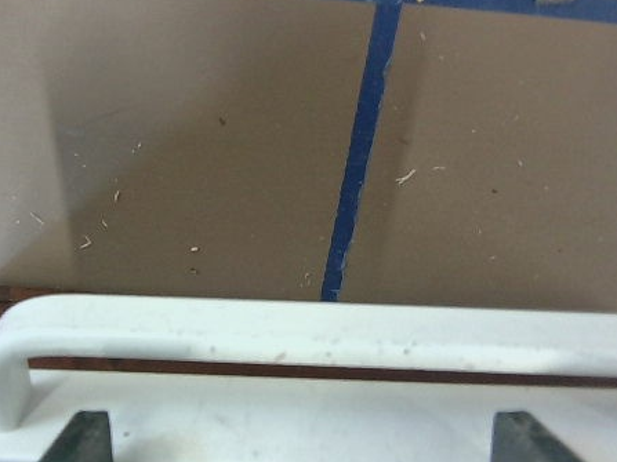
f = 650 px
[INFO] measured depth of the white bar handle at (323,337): 15 cm
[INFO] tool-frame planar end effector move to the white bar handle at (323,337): right: 1 cm / up: 2 cm
